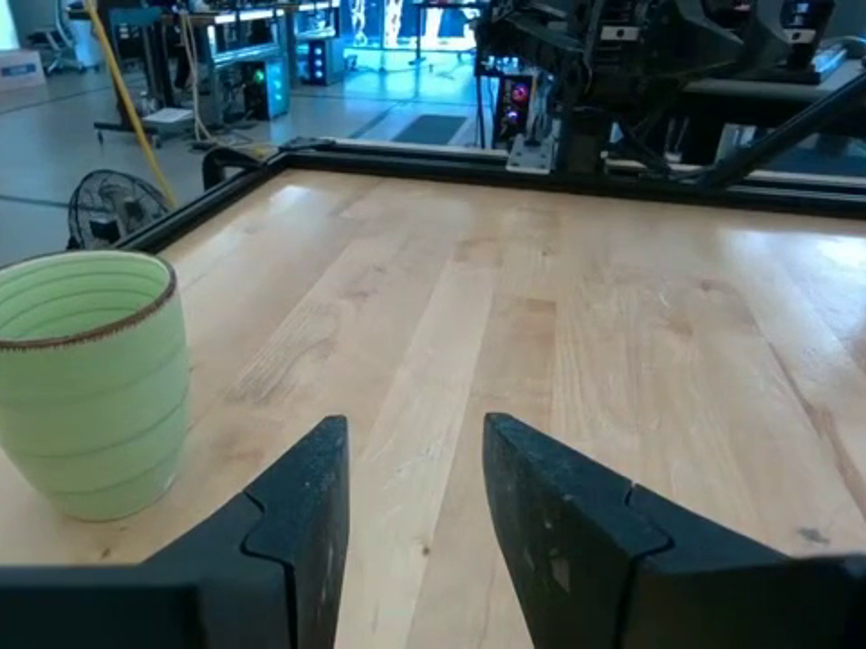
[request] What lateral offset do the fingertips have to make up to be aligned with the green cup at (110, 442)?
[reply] 11.0 centimetres to the left
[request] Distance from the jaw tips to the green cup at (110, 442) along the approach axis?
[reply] 10.9 centimetres
